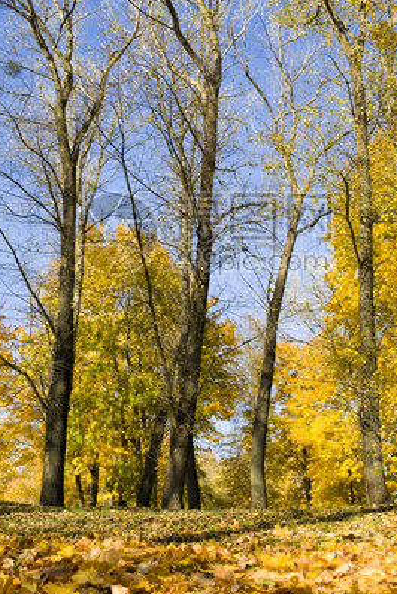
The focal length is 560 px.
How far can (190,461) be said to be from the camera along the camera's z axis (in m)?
14.2

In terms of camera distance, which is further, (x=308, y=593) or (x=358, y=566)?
(x=358, y=566)

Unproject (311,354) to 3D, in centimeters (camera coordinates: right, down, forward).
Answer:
(339, 169, 1702)

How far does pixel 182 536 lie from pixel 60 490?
5.75 meters

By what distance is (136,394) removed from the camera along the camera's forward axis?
48.6 feet

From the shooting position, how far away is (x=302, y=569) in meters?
2.97

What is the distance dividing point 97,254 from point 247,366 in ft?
18.6

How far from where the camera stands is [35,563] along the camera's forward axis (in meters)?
3.21

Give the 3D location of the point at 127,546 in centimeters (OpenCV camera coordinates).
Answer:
(-47, 166, 395)

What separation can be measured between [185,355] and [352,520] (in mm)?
4430

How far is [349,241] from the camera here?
11766mm

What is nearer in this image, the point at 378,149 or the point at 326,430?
the point at 378,149

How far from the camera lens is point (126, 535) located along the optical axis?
5.44 metres

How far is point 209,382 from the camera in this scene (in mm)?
12229

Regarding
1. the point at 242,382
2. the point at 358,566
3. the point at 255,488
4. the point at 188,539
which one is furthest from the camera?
the point at 242,382

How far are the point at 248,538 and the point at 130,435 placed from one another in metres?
12.2

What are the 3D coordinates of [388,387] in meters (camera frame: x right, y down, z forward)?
(3.80, 1.77, 11.35)

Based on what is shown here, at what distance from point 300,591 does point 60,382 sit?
29.6 feet

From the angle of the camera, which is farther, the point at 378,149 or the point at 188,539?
the point at 378,149

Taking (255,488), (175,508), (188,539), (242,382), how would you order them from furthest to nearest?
(242,382)
(255,488)
(175,508)
(188,539)

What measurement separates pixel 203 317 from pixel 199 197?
229 cm

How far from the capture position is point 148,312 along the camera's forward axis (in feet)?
43.0

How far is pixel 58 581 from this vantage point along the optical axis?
2595 millimetres
